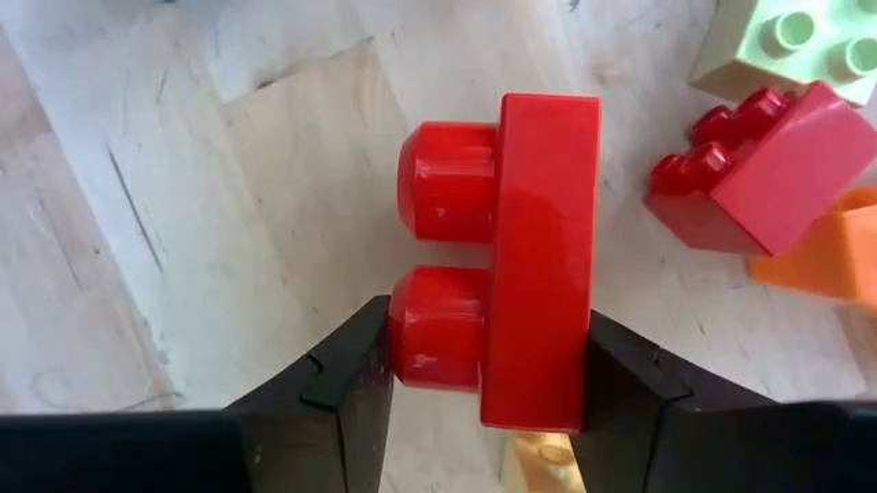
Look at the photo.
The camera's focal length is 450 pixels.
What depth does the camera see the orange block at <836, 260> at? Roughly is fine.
About 91 millimetres.
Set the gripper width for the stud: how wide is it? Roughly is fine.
About 19 millimetres.
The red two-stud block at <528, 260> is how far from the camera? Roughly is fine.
About 81 millimetres.
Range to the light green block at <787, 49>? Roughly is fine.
About 95 millimetres.
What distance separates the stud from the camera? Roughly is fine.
About 86 millimetres.
